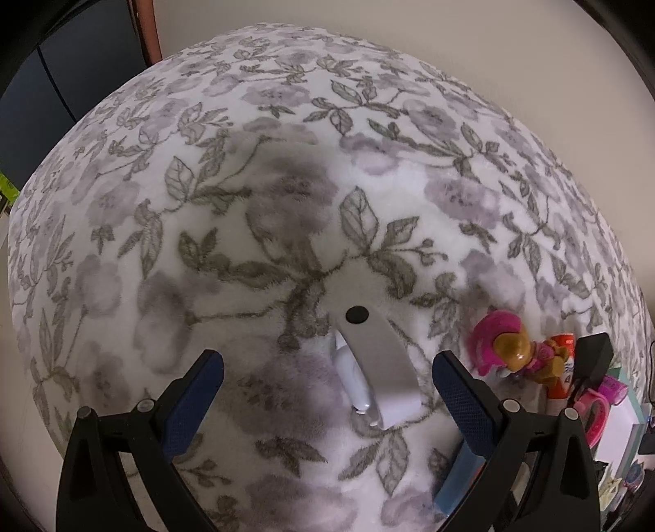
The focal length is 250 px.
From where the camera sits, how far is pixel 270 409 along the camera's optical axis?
4.72 inches

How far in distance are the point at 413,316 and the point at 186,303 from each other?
136 mm

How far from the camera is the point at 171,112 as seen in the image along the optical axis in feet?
0.640

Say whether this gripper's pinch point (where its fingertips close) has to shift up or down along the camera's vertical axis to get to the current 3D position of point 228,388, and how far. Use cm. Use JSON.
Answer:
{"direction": "down", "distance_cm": 2.4}

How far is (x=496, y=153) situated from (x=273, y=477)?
347 millimetres

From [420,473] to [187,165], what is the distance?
0.277 m

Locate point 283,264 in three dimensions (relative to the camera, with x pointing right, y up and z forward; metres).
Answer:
(-0.025, 0.010, 0.146)

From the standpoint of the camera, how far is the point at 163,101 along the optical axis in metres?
0.205

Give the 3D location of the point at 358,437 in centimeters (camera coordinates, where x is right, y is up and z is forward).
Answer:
(1.7, -8.5, 11.8)

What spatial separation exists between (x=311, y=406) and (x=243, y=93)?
0.967 feet

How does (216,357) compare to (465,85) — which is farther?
(465,85)

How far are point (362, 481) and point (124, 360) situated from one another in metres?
0.164

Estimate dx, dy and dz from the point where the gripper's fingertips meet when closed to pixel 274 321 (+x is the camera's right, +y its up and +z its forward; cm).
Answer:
(-2.8, 1.2, 0.5)

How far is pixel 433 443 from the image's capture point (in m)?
0.118

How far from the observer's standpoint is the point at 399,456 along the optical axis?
0.115m

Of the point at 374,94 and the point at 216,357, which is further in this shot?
the point at 374,94

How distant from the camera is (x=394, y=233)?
158 millimetres

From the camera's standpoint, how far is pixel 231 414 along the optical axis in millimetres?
117

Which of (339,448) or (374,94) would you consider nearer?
(339,448)

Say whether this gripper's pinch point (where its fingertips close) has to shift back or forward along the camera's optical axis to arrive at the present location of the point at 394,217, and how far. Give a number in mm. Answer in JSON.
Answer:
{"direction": "forward", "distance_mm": 32}

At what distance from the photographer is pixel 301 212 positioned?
0.158 m

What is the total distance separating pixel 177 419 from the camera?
0.206ft

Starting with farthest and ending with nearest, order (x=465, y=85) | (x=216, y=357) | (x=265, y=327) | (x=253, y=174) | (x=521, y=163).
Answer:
1. (x=465, y=85)
2. (x=521, y=163)
3. (x=253, y=174)
4. (x=265, y=327)
5. (x=216, y=357)

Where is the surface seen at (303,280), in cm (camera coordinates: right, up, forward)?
(-1.3, 0.0, 14.4)

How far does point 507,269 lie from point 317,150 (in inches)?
6.87

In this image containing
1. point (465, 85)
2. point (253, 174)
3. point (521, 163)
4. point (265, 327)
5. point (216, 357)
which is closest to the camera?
point (216, 357)

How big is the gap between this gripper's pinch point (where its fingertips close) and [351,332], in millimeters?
36
